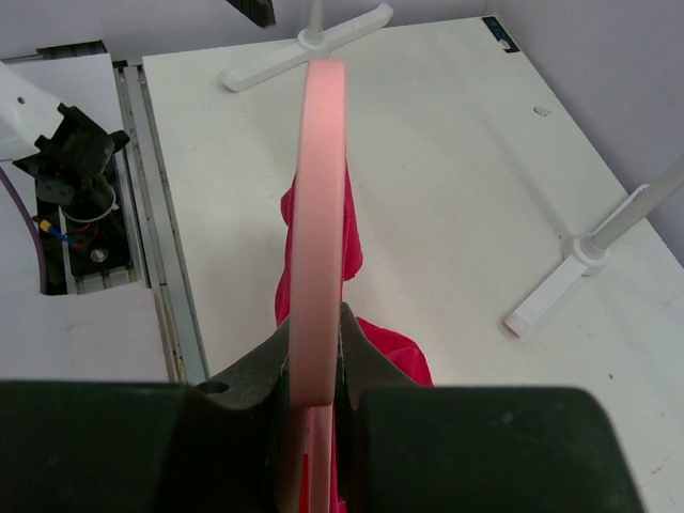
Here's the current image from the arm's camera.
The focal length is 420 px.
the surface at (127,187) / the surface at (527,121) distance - 660 mm
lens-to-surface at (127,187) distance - 580 mm
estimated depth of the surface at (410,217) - 611 mm
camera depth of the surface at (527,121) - 732 mm
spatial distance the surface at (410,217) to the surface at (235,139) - 290 mm
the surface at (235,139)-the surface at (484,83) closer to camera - The surface at (235,139)
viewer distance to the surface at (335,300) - 67 mm
